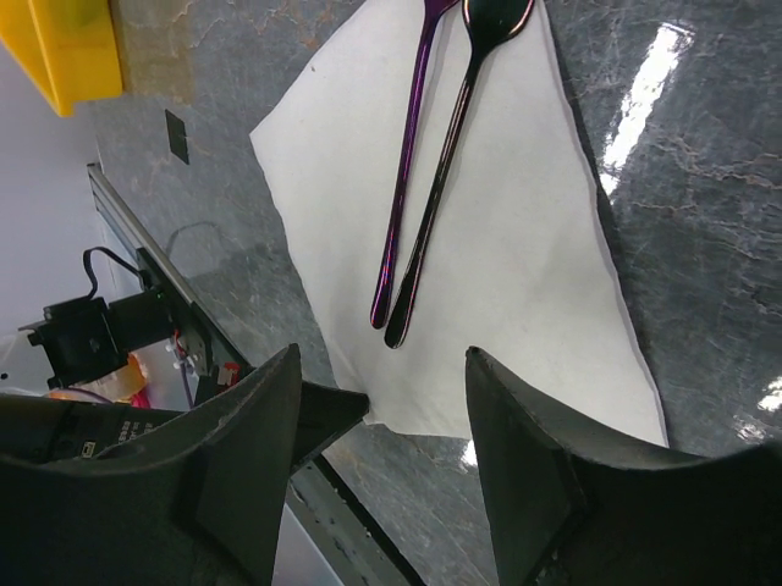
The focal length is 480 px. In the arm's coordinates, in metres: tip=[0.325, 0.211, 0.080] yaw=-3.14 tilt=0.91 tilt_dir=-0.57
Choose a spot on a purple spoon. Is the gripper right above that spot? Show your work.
Purple spoon: pixel (389, 259)
Spot straight below the gripper: (508, 297)
Offset right in the image ≈ -0.068 m
Offset up in the image ≈ -0.001 m
Image right, in the arm's axes = (cos(yaw), sin(yaw)) = (cos(-3.14), sin(-3.14)) = (-1.000, -0.002)
Image up, in the arm's axes = (-sin(yaw), cos(yaw)) = (0.002, -1.000)
Move = offset right × image right + offset up × image up = -0.068 × (-1.000, -0.002) + (-0.001) × (0.002, -1.000) = (0.068, 0.001) m
Goal = tip + move = (0.325, 0.211) + (0.068, 0.001) = (0.393, 0.212) m
Distance to move = √(0.068² + 0.001²) = 0.068 m
Lined up (within 0.02 m)? 0.068 ≥ 0.02, so no
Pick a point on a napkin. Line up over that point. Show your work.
Napkin: pixel (519, 283)
Spot straight below the gripper: (508, 297)
Offset right in the image ≈ 0.004 m
Offset up in the image ≈ 0.008 m
Image right, in the arm's axes = (cos(yaw), sin(yaw)) = (cos(-3.14), sin(-3.14)) = (-1.000, -0.002)
Image up, in the arm's axes = (-sin(yaw), cos(yaw)) = (0.002, -1.000)
Move = offset right × image right + offset up × image up = 0.004 × (-1.000, -0.002) + 0.008 × (0.002, -1.000) = (-0.004, -0.008) m
Goal = tip + move = (0.325, 0.211) + (-0.004, -0.008) = (0.321, 0.203) m
Distance to move = √((-0.004)² + (-0.008)²) = 0.009 m
Lined up already (within 0.02 m)? 0.009 < 0.02, so yes
